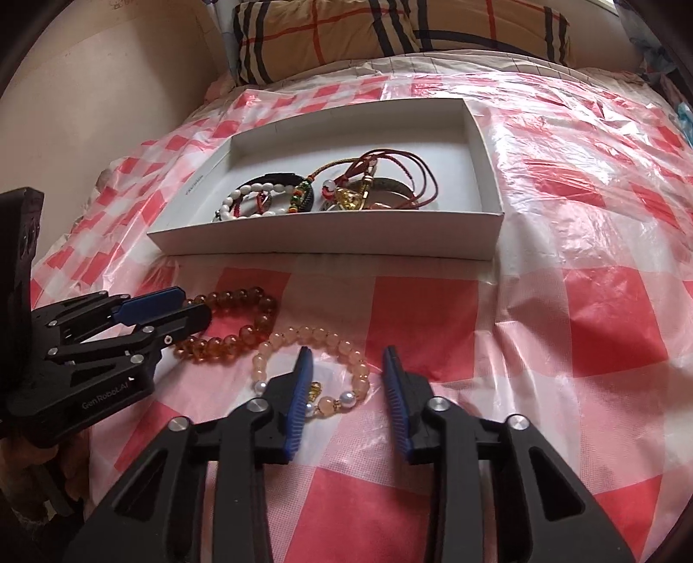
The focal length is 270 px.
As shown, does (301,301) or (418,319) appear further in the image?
(301,301)

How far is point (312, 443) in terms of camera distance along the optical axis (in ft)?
0.30

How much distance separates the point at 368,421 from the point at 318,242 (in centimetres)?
10.6

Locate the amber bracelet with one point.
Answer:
(229, 323)

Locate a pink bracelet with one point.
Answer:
(312, 364)

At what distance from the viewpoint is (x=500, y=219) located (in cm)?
11.1

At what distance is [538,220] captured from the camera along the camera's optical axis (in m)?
0.12

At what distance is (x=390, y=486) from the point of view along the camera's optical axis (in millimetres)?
77

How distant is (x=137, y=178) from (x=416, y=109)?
67.5 cm

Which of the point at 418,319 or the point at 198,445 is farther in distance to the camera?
the point at 418,319

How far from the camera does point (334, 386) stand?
0.12m

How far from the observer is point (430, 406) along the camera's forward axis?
0.250 ft

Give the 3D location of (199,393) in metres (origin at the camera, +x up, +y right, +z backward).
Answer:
(-0.056, -0.081, -0.121)

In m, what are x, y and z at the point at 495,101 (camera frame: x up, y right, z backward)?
(0.286, 0.221, -0.279)

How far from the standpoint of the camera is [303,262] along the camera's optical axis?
0.17 metres

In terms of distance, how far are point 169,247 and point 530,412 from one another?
11.41 inches

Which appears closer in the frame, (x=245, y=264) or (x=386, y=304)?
(x=386, y=304)

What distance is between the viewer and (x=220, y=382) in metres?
0.13

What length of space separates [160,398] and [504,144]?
0.999ft
